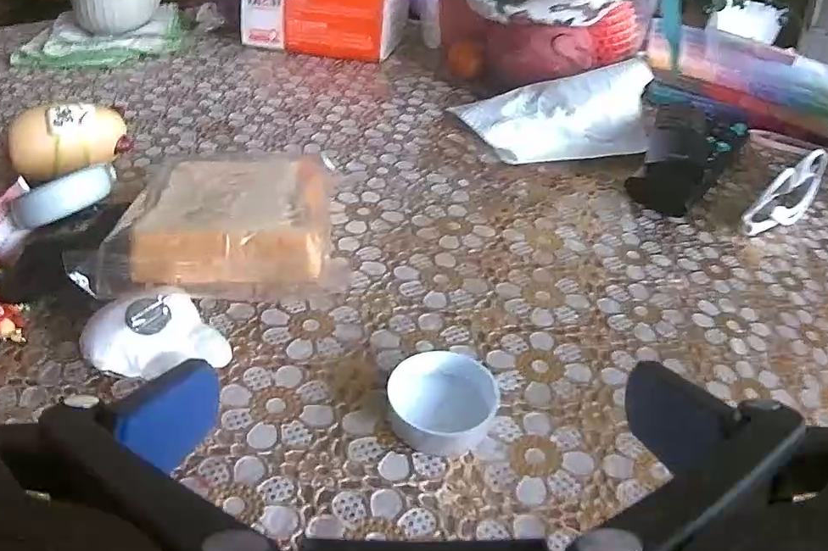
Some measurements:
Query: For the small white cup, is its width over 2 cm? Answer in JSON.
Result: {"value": true}
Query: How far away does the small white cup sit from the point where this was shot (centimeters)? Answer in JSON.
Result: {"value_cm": 22.6}
